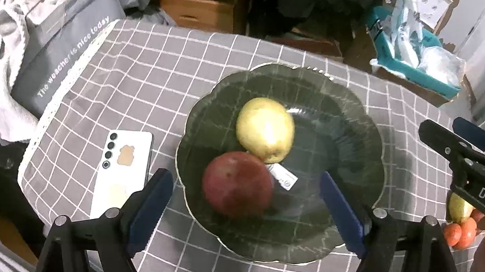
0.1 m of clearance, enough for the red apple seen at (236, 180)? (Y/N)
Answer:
Y.
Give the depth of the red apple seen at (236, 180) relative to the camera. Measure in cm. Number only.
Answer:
18.1
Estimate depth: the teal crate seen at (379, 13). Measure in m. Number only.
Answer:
0.490
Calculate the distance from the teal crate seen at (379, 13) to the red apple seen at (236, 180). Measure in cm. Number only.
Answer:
65.5
